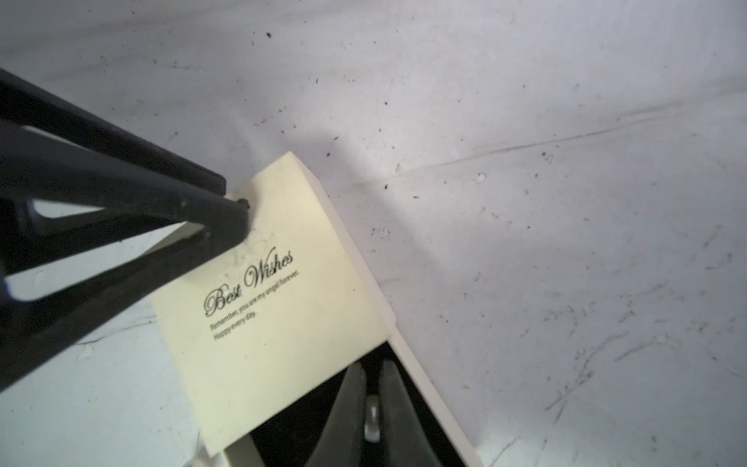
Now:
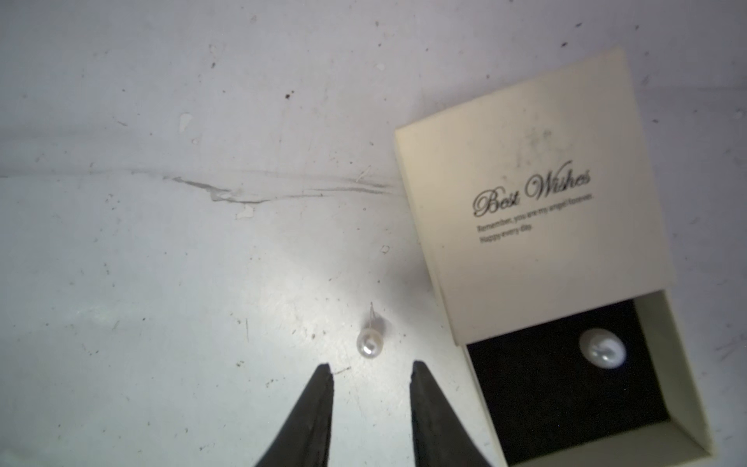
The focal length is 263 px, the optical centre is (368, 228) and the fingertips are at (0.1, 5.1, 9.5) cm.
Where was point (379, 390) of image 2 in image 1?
out of view
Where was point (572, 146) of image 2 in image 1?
[273, 235]
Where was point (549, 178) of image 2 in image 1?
[261, 265]
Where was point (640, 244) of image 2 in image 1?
[349, 306]
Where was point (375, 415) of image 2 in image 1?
out of view
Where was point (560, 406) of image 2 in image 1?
out of view
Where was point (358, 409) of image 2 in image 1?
out of view
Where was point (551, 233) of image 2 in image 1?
[272, 314]
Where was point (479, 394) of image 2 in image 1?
out of view
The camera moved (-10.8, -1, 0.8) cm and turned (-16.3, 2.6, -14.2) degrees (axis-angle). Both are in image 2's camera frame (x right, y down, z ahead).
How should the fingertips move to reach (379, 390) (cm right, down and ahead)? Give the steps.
Same point in image 1: out of view, so can't triangulate
Estimated depth: about 14.2 cm
Right of the camera: about 0.6 cm
Down from the camera: about 8.2 cm
Offset = (right, down, depth) - fingertips = (0.6, 8.2, 14.2) - (0.1, 5.1, 9.5) = (0.5, 3.1, 4.7) cm
Would closing now pinch that exact spot? no
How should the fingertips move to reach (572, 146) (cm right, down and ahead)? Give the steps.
Same point in image 1: (273, 235)
Lens distortion: small
With the camera's turn undone = (273, 235) rotated by (16.3, -2.6, 14.2) degrees = (265, 132)
Parallax in x = 265 - 572 = -307 px
Pixels from centre = 265 - 368 = -103 px
Depth = (focal length * move right - pixels from centre * move ahead) / parallax = (263 * (-10.8) - (-103) * 0.8) / (-307) = (-2840.4 - (-82.4)) / (-307) = -2758 / (-307) = 9.0 cm
Right of the camera: about 7.0 cm
Down from the camera: about -2.6 cm
Offset = (right, down, depth) - fingertips = (7.0, -2.6, 9.0) - (0.1, 5.1, 9.5) = (6.9, -7.7, -0.5) cm
Would closing now pinch that exact spot? no
